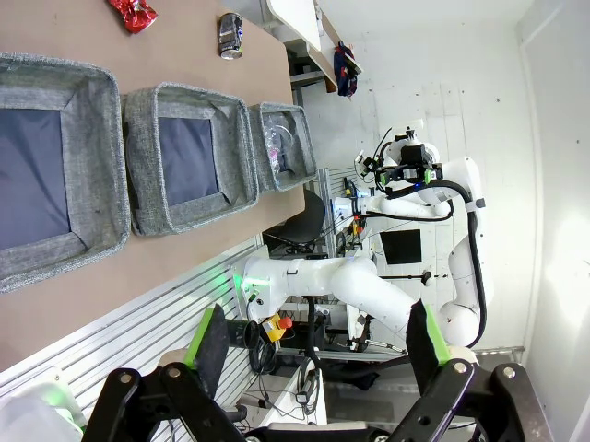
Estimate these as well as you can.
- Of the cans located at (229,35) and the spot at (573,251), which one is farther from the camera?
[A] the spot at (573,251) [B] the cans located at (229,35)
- [A] the spot at (573,251)
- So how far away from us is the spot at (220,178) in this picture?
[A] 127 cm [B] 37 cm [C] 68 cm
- [C] 68 cm
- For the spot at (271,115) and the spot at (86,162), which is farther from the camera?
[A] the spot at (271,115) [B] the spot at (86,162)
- [A] the spot at (271,115)
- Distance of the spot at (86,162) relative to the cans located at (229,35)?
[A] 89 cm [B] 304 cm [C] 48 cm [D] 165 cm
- [C] 48 cm
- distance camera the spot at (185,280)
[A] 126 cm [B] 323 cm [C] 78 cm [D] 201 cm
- [C] 78 cm
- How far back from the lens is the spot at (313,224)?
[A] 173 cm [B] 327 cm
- [A] 173 cm
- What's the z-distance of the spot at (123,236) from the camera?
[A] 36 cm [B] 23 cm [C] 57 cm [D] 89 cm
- [A] 36 cm
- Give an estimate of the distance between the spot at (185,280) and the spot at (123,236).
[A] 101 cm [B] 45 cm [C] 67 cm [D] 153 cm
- [B] 45 cm
